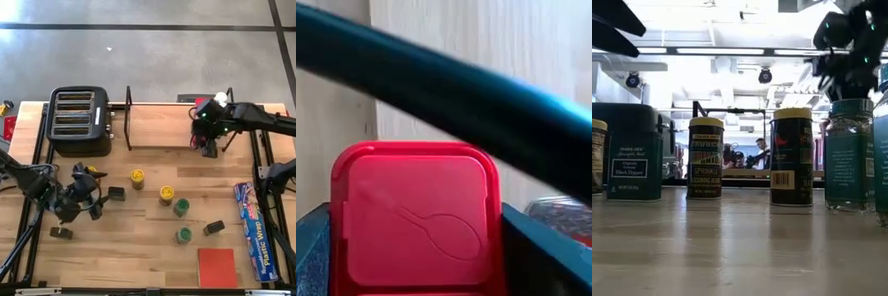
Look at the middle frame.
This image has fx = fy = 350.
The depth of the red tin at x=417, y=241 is 9 centimetres.
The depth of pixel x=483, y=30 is 21 centimetres.
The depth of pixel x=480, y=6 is 22 centimetres.
